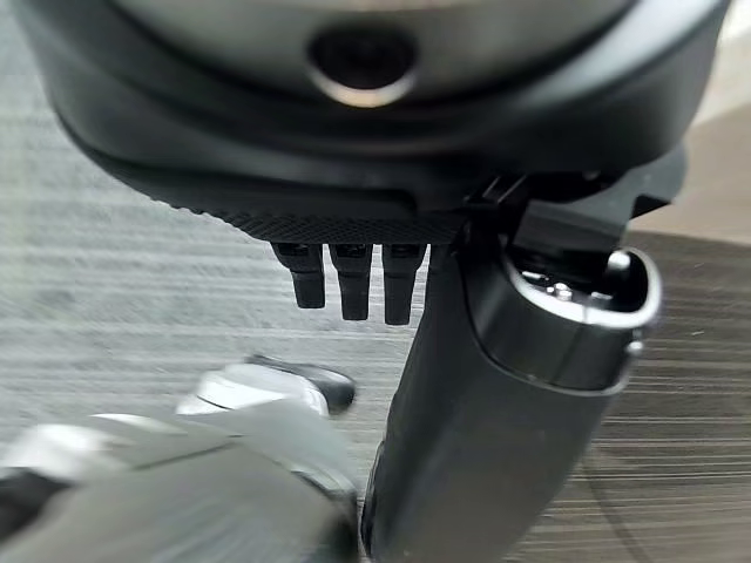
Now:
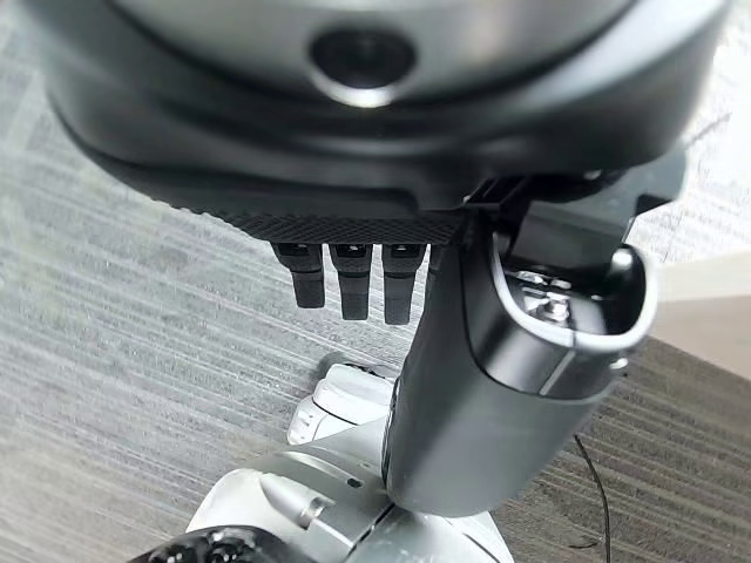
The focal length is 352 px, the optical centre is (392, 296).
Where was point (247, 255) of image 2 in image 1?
[127, 273]
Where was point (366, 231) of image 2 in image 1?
on the gripper
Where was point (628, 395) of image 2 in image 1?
hidden
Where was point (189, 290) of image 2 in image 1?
[80, 329]
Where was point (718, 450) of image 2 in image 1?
hidden
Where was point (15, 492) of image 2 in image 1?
out of view
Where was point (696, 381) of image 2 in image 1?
hidden
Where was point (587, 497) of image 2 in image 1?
hidden
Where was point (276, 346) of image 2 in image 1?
[199, 355]
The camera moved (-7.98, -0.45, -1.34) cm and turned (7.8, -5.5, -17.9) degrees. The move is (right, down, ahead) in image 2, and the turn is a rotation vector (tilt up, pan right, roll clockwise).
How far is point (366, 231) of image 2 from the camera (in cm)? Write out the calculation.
Same point in image 1: it moves with the camera, so can't triangulate
Estimated depth ≈ 8.6 cm
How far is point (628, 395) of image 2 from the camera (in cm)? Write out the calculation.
Same point in image 1: hidden, so can't triangulate
Estimated depth ≈ 57.0 cm
